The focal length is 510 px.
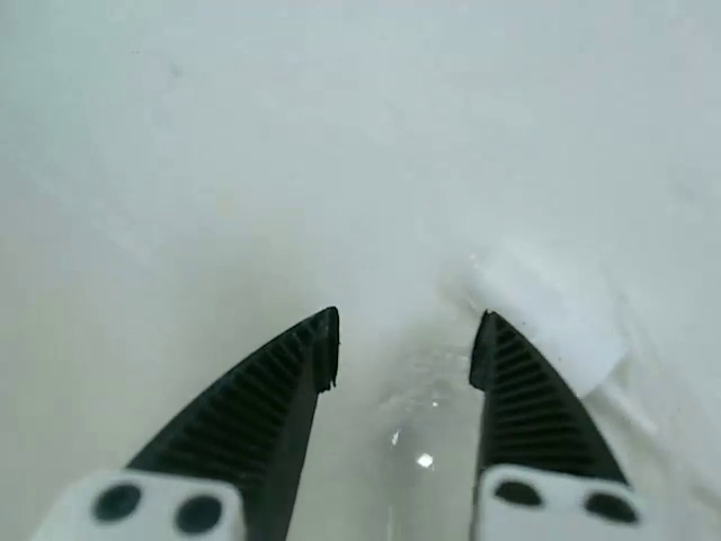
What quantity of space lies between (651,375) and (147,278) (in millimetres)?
164

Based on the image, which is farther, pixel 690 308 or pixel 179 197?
pixel 179 197

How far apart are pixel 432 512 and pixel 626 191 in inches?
4.22

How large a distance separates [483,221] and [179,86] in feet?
0.37

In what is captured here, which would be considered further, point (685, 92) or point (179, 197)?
point (179, 197)

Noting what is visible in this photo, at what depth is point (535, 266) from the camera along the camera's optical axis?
0.14m

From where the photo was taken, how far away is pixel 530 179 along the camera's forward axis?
0.453 feet

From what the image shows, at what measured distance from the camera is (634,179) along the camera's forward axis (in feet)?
0.43

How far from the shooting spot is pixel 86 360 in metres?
0.20

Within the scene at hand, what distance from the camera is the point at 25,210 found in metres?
0.20

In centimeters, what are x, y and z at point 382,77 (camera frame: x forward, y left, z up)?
(15.0, -0.4, 5.7)

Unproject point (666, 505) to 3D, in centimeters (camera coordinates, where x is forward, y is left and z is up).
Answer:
(13.2, -7.7, -6.1)

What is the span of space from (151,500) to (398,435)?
94mm

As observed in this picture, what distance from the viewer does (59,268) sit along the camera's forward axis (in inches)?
7.89

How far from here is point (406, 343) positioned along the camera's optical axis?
15.3 cm

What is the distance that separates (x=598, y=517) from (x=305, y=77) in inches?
5.44

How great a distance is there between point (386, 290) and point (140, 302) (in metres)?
0.10

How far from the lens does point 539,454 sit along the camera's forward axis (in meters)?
0.09

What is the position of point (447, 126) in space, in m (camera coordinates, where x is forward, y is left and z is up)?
(0.144, -0.022, 0.041)

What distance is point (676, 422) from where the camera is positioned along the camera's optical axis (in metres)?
0.13
